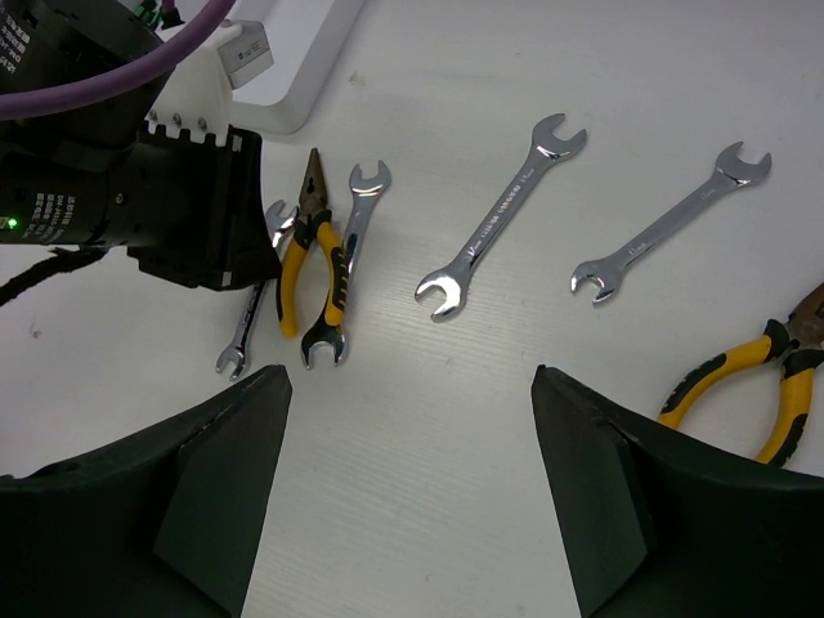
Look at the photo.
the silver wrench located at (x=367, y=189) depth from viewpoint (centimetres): 39.6
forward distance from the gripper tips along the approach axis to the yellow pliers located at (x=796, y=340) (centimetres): 8.9
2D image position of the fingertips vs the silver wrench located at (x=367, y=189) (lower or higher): lower
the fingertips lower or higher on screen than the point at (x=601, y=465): higher
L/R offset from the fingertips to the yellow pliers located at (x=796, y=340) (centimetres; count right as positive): +21.6
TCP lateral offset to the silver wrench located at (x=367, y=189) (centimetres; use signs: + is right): -3.3
